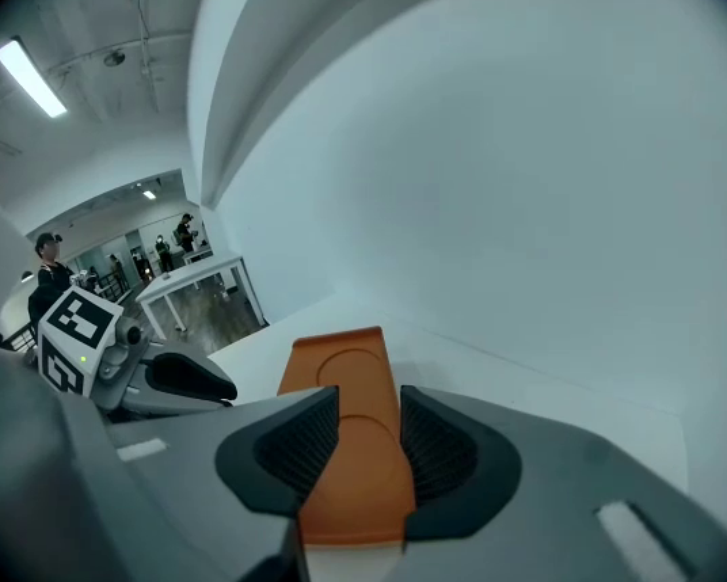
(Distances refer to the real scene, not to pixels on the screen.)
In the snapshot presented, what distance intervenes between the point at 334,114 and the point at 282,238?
0.521 meters

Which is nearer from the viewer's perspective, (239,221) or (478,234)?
(478,234)

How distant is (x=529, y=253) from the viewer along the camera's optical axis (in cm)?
19.7

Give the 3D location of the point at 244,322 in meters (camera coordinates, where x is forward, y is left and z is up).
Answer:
(2.236, 1.403, -0.368)

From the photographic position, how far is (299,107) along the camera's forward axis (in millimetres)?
374

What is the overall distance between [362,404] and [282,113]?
66.8 cm

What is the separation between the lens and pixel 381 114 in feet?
0.827

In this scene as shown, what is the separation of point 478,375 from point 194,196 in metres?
3.886

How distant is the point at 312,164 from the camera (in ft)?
1.403

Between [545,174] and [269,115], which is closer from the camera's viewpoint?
[545,174]

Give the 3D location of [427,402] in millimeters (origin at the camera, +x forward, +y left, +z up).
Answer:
(80, -28, -49)

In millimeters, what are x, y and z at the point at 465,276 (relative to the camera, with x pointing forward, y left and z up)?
(277, -149, 22)

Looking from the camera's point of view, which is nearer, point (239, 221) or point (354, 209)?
point (354, 209)

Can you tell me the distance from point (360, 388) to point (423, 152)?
30.2cm

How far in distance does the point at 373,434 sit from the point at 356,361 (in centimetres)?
9.1

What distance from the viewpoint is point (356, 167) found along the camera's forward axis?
33.9 cm

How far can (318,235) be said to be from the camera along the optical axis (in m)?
0.545

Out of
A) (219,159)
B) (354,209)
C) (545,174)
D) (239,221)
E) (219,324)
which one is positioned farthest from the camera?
(219,324)

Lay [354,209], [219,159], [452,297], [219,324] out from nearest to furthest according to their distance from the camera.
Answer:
[452,297], [354,209], [219,159], [219,324]

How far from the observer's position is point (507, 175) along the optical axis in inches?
7.04

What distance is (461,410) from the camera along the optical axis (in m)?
0.068

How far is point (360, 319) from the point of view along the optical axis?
18.08 inches

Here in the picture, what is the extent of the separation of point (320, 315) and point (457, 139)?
0.450 meters
